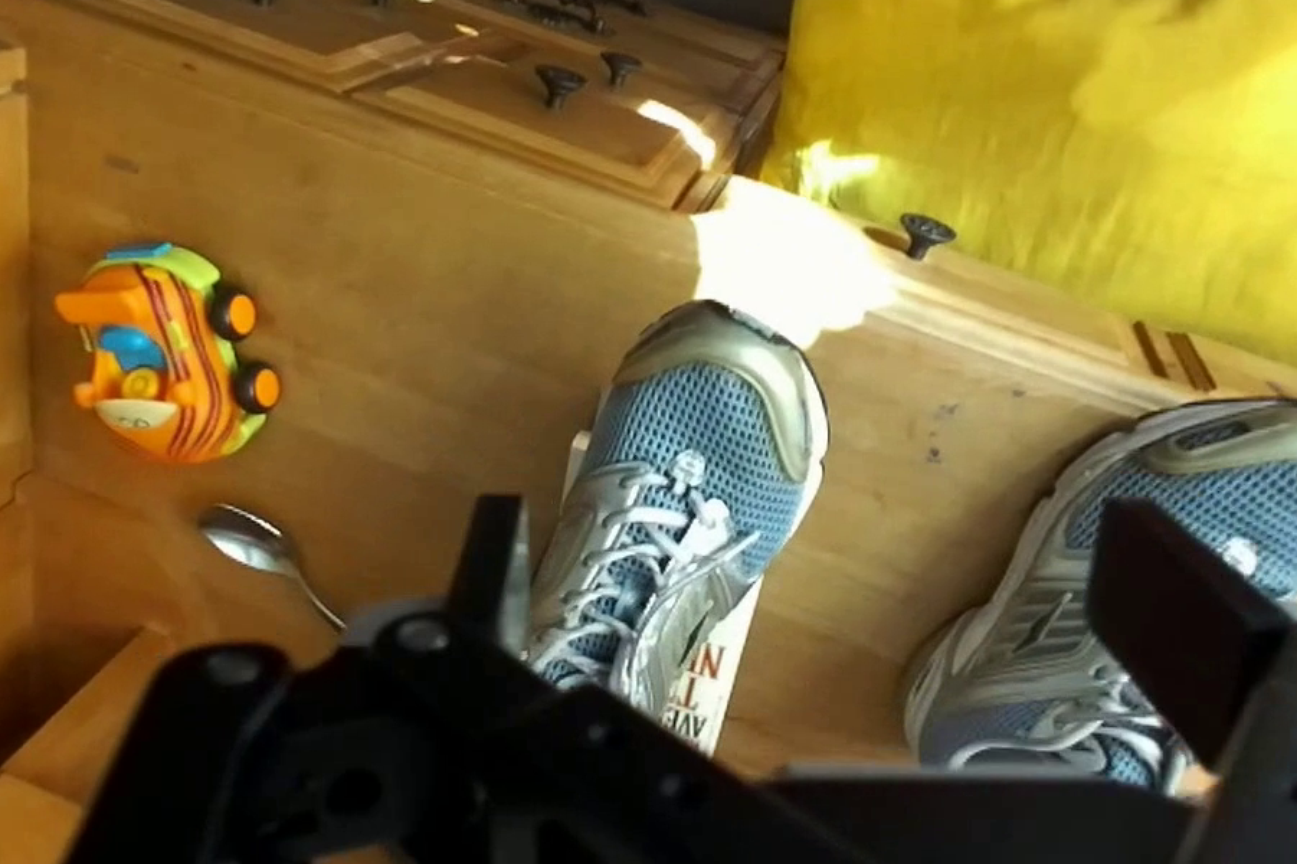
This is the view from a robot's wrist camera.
camera proximity the orange toy car at (174,359) vs the blue-grey running shoe at (685,474) ... blue-grey running shoe
sensor-to-spoon at (249,537) distance (cm) ... 63.2
Euclidean the yellow cushion at (1117,114)–the blue-grey running shoe at (685,474) (cm) ... 38.2
dist the spoon at (249,537) to the orange toy car at (174,359) (cm) ... 13.4
required jaw opening for the orange toy car at (174,359) (cm) ... 8.5
the yellow cushion at (1117,114) depth (cm) ... 62.0
